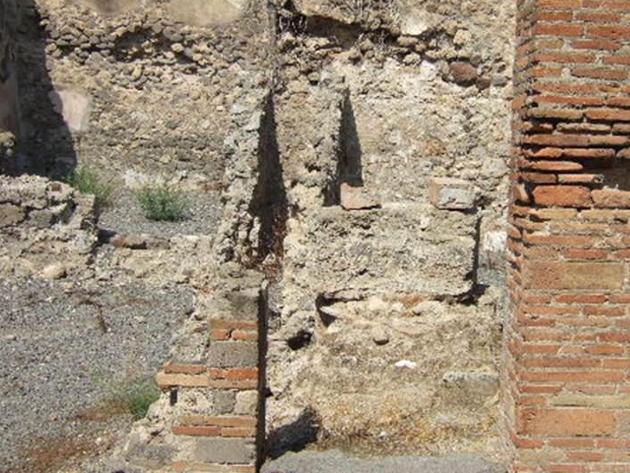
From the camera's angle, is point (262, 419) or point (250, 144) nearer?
point (262, 419)

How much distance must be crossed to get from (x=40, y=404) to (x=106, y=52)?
31.0 ft

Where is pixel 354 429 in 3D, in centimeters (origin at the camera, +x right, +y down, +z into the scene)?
(24, 116, 477)

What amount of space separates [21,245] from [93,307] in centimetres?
163

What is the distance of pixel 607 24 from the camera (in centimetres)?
346

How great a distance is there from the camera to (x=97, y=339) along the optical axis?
7131 mm

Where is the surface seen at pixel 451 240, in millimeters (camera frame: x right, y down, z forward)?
(1004, 29, 5753)

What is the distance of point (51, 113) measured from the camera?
13.9 m

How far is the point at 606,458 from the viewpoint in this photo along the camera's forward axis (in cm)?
370

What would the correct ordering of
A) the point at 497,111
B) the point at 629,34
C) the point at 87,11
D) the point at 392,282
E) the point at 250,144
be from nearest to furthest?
1. the point at 629,34
2. the point at 392,282
3. the point at 250,144
4. the point at 497,111
5. the point at 87,11

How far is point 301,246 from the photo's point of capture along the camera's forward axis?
253 inches

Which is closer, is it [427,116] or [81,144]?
[427,116]

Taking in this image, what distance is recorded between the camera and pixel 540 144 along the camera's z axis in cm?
359

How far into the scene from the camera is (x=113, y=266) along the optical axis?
915cm

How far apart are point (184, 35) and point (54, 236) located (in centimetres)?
611

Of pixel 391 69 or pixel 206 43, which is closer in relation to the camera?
pixel 391 69

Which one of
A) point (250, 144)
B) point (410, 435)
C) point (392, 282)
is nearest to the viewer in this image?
point (410, 435)

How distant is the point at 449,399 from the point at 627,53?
105 inches

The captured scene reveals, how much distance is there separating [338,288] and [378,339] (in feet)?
1.70

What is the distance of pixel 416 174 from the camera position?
11.1m

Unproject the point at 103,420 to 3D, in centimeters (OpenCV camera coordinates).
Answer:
(-143, 125, 550)

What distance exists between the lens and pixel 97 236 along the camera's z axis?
9332 mm

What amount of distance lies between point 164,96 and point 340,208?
8832 mm
